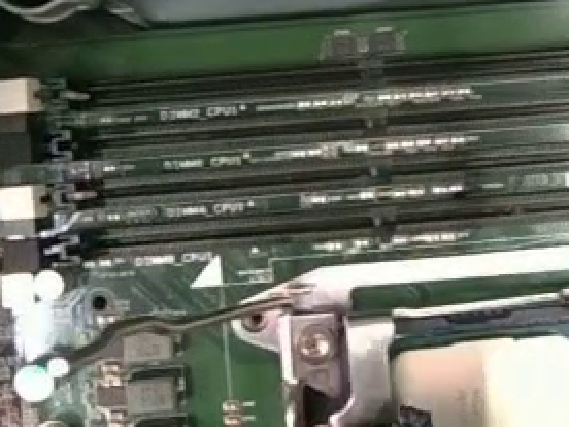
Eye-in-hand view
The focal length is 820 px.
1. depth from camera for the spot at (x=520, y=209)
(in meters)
0.173 meters.
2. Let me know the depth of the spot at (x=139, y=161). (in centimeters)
17.5 centimeters.
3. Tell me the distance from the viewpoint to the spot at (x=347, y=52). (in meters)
0.172 meters.
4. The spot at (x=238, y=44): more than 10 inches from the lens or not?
No.
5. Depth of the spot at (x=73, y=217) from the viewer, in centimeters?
16.9 centimeters.
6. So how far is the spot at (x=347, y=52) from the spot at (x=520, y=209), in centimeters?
5.0 centimeters.
